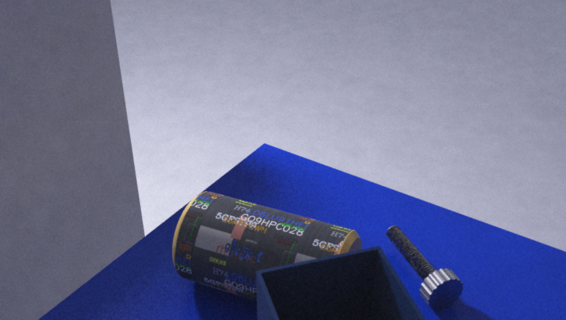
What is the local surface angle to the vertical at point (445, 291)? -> 0°
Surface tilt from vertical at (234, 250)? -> 39°
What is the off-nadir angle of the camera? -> 56°
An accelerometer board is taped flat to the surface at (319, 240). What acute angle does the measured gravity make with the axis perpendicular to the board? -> 11°
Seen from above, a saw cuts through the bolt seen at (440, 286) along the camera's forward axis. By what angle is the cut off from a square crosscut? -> 68°
